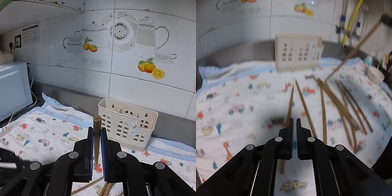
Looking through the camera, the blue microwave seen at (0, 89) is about 45.1 centimetres away.
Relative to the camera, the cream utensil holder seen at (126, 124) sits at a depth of 37.7 centimetres.
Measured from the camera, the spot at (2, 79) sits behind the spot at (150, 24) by 11.0 centimetres.
